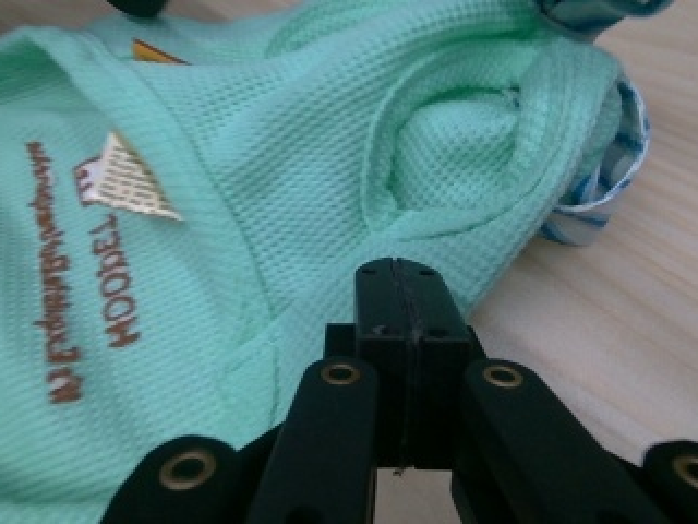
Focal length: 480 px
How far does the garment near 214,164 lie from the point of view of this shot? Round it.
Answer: Roughly 11 centimetres from the viewpoint.
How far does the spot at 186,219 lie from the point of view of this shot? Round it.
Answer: Roughly 12 centimetres from the viewpoint.
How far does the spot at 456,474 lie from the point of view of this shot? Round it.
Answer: Roughly 7 centimetres from the viewpoint.
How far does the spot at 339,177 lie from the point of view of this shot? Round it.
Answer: Roughly 12 centimetres from the viewpoint.
